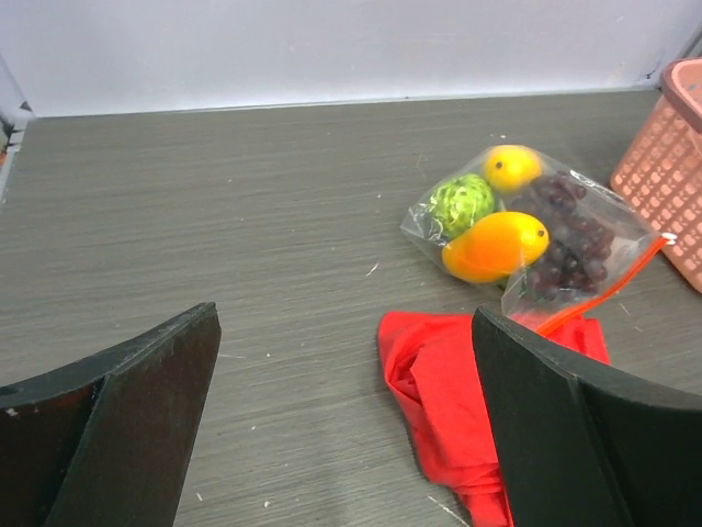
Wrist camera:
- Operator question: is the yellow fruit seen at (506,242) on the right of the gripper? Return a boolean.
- true
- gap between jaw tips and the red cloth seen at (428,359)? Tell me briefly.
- 0.252 m.
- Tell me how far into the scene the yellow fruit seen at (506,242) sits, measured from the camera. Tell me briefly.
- 0.431 m or so.
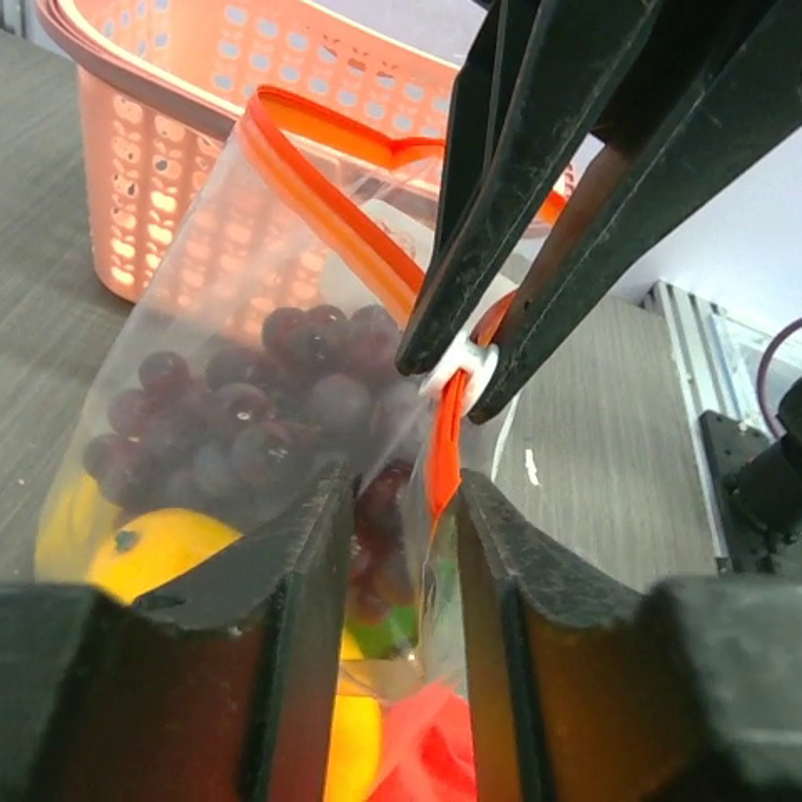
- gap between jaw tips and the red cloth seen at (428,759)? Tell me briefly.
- 0.151 m.
